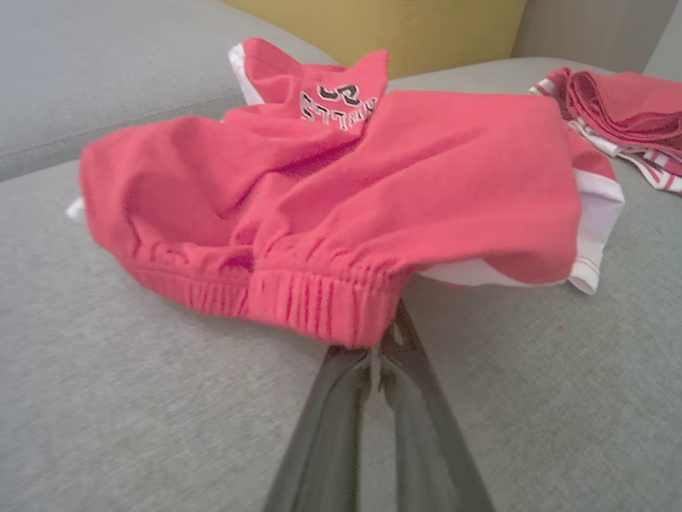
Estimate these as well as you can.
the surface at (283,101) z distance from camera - 257 mm
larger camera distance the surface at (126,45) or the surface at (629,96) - the surface at (126,45)
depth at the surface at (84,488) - 114 mm
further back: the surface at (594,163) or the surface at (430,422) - the surface at (594,163)
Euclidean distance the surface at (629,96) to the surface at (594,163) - 170 mm
